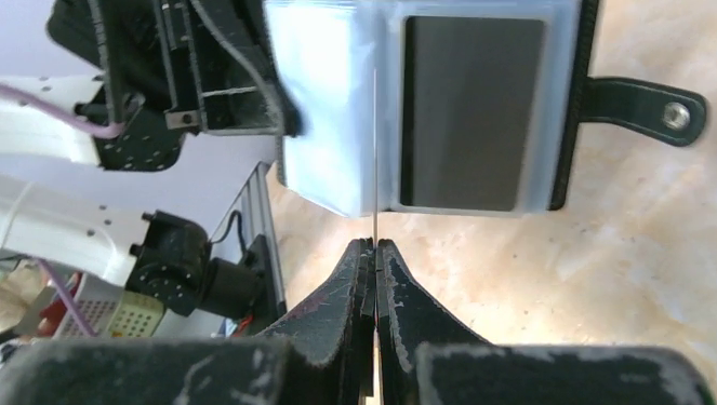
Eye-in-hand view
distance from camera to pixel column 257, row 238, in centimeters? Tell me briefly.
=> The estimated depth of pixel column 257, row 238 from the camera is 64.5 cm.
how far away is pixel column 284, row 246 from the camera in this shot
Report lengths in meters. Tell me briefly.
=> The depth of pixel column 284, row 246 is 0.586 m.
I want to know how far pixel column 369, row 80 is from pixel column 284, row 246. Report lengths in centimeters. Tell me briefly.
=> A string stretched from pixel column 369, row 80 to pixel column 284, row 246 would measure 42.1 cm.
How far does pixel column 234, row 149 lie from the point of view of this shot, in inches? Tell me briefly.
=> Pixel column 234, row 149 lies at roughly 31.7 in from the camera.
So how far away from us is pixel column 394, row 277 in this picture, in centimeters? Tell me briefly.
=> Relative to the camera, pixel column 394, row 277 sits at a depth of 10.8 cm.
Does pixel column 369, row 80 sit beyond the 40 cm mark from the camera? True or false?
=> False.
